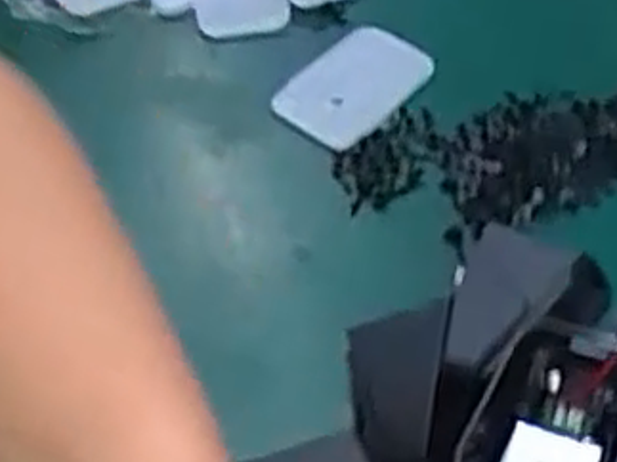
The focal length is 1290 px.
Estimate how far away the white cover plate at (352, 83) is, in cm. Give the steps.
Edge pixels: (303, 135), (402, 39)
Real span: about 6.1 cm
Span in the image = sqrt((402 - 303)^2 + (135 - 39)^2) = 138 px
Distance from the camera = focal length * real span / span in the image = 1290 * 6.1 / 138 = 57.0 cm
